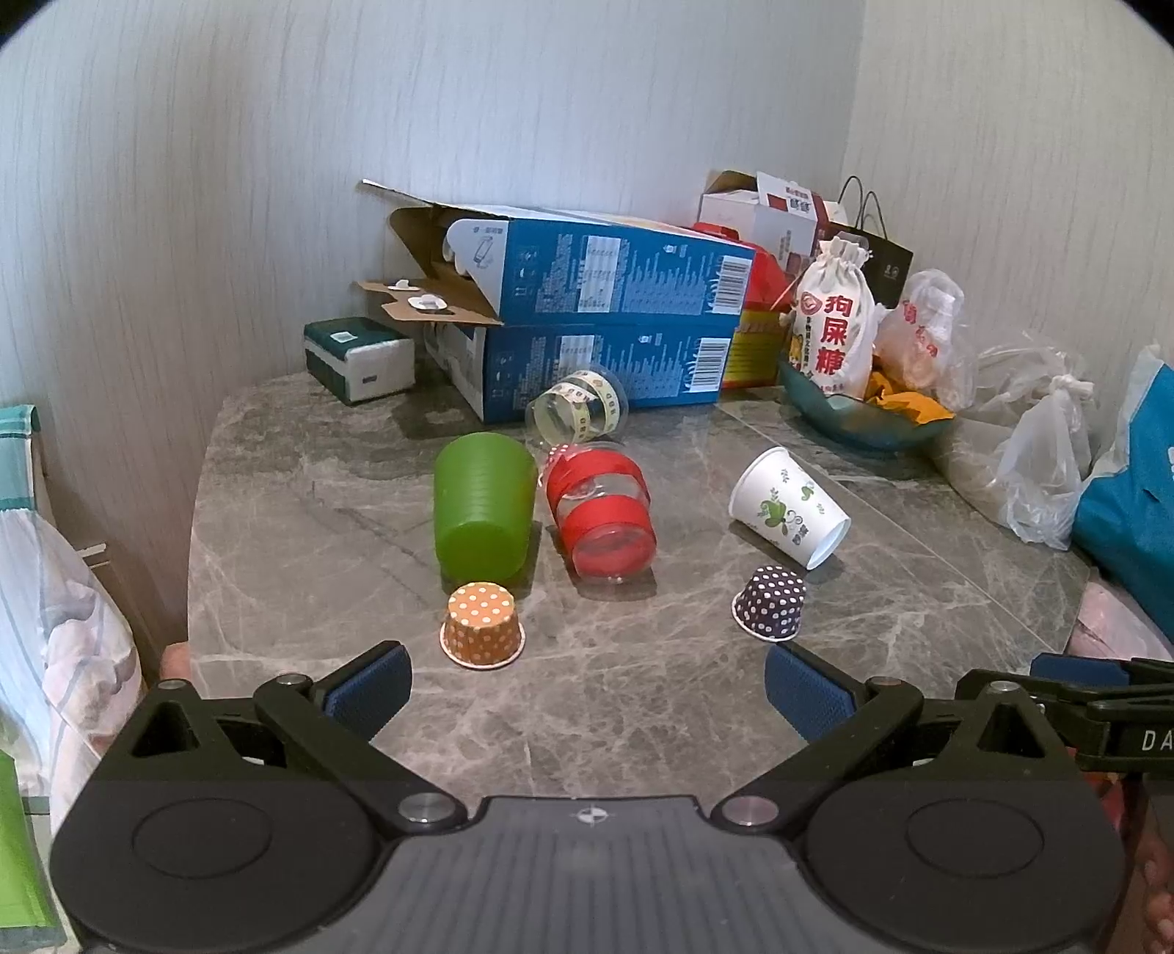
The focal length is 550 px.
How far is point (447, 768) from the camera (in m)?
0.235
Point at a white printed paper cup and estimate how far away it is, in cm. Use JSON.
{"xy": [776, 498], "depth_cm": 38.5}
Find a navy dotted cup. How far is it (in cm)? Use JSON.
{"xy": [768, 607], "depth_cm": 32.6}
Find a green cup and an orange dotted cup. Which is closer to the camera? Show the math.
Green cup: pixel (483, 478), depth ≈ 33.2 cm
Orange dotted cup: pixel (483, 634), depth ≈ 27.9 cm
Depths: 27.9 < 33.2
Closer: orange dotted cup
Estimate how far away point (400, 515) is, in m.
0.391
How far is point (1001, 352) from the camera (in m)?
0.559
